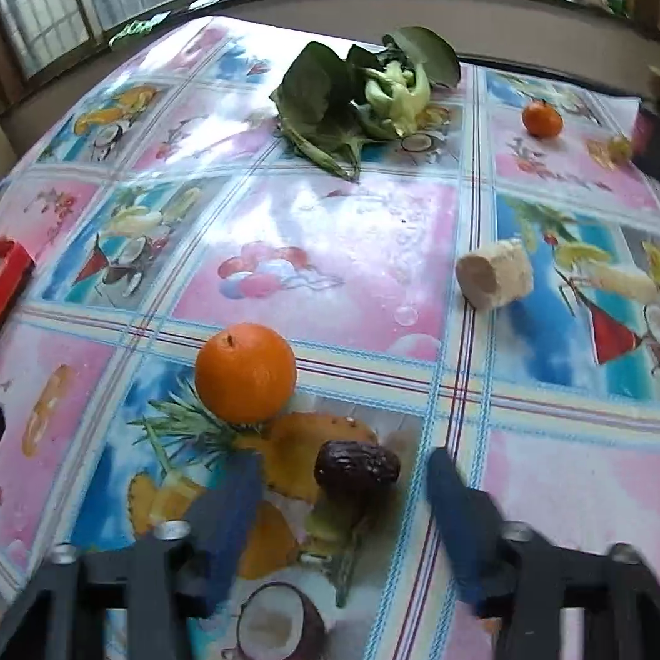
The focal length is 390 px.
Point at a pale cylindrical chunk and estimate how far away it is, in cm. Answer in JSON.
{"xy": [497, 272], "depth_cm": 13.7}
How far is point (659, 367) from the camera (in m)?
0.13
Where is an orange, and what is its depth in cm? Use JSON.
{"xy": [244, 369], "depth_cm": 12.0}
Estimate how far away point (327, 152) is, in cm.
23.0
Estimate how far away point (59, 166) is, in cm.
26.6
